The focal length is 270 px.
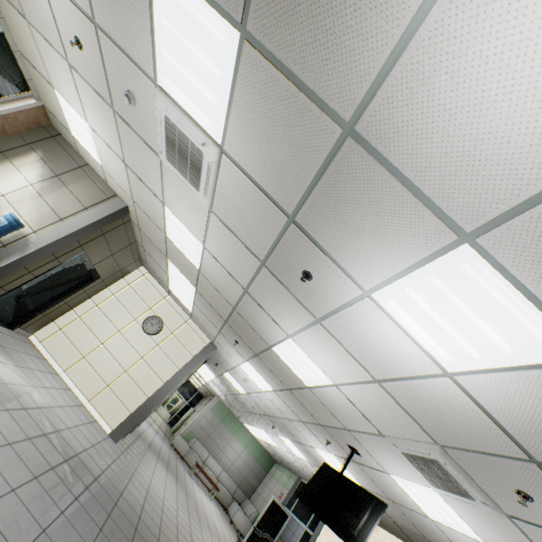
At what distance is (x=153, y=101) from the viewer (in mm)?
3012

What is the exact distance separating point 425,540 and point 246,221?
7458 mm

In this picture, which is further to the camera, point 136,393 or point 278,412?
point 278,412

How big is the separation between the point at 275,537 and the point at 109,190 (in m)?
13.6

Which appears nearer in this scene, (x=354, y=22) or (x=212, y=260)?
(x=354, y=22)

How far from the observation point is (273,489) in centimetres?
1353

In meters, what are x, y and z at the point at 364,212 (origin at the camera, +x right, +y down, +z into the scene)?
(0.70, -0.44, 2.03)

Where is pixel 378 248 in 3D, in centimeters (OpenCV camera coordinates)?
(84, -18, 213)

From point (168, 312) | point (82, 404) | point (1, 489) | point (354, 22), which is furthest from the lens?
point (168, 312)

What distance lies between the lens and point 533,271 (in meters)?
1.52

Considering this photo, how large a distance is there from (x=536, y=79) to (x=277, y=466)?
60.0 ft

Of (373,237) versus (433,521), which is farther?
(433,521)

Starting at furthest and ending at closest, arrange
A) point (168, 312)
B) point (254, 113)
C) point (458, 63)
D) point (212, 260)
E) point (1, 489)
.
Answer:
point (168, 312)
point (212, 260)
point (1, 489)
point (254, 113)
point (458, 63)

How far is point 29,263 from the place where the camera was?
511cm

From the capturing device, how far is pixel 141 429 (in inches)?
423

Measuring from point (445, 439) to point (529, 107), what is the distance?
130 inches

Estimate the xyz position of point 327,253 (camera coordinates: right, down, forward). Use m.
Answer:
(0.54, -0.17, 2.58)

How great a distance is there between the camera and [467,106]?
130 cm

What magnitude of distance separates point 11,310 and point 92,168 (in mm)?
3596

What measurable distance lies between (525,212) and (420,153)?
61 cm

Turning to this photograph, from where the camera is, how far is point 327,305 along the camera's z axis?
3053mm

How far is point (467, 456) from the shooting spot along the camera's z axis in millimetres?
2926

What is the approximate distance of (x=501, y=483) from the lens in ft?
9.23
